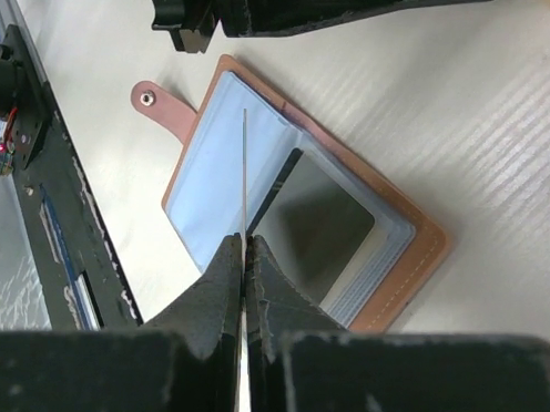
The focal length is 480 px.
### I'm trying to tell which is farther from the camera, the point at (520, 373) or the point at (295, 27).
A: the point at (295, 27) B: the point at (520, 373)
A: the point at (295, 27)

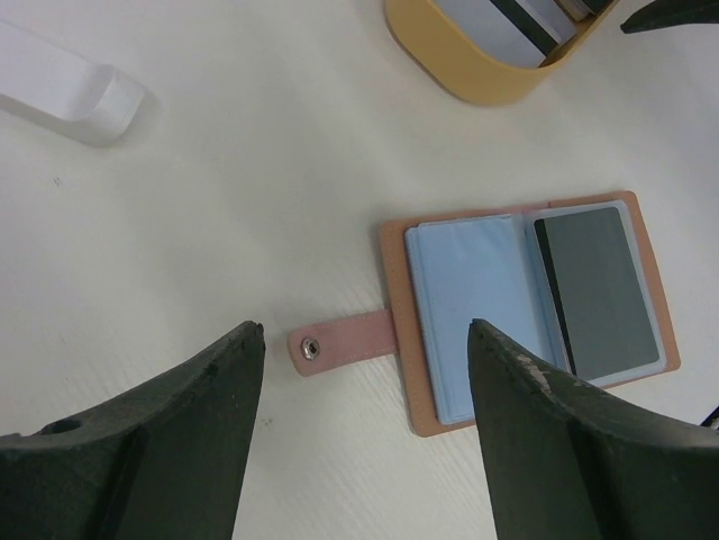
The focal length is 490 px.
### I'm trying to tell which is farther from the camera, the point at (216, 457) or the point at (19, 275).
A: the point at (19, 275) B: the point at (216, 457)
A: the point at (19, 275)

